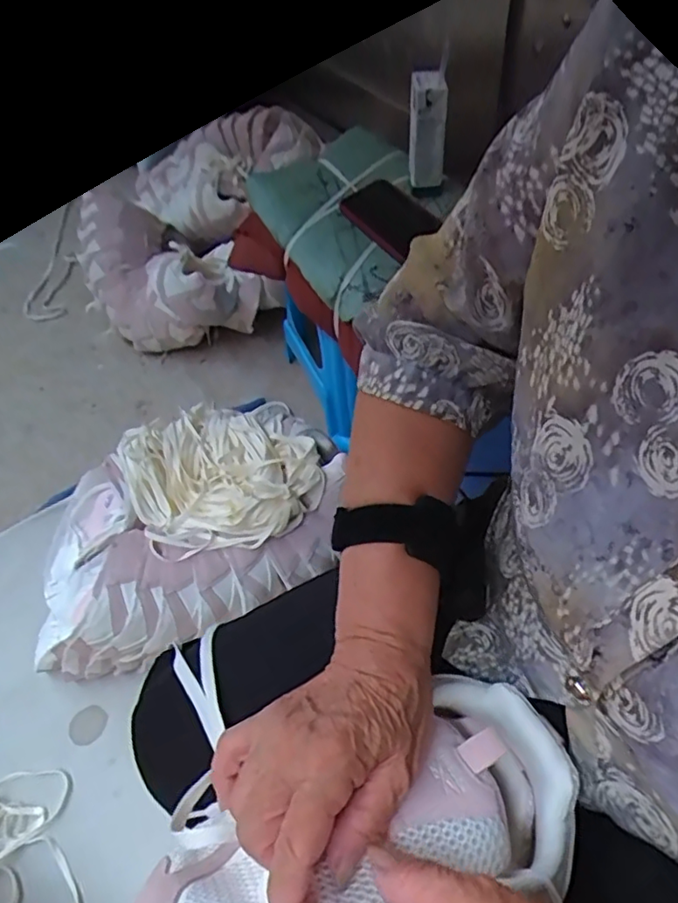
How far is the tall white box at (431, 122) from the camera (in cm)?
76.8
